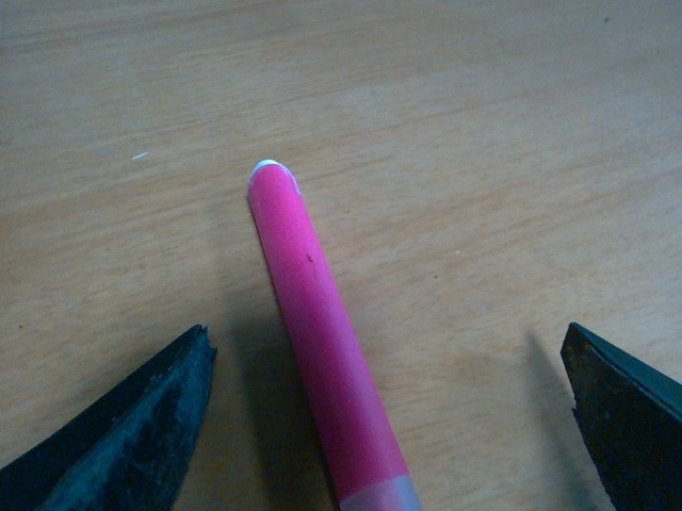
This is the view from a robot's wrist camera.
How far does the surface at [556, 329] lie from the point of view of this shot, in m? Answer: 0.118 metres
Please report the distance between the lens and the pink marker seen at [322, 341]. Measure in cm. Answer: 9.7 centimetres
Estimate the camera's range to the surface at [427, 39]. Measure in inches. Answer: 8.3 inches
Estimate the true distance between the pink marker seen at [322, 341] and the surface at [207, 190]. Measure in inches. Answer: 2.8 inches
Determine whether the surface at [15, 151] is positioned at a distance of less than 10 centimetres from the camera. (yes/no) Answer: No
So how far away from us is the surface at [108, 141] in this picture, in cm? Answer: 15.3 centimetres
